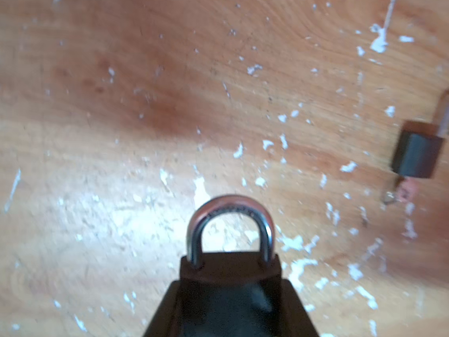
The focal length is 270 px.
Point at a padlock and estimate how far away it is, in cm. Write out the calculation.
Location: (228, 283)
Opposite edges: (180, 269), (281, 273)
Apparent size = sqrt((281 - 180)^2 + (273 - 269)^2) = 101 px
Actual size: about 3.2 cm
Distance from the camera = focal length * actual size / apparent size = 270 * 3.2 / 101 = 8.6 cm
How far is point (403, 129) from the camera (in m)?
0.189
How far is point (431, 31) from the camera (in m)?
0.175
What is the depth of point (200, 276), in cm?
8.2
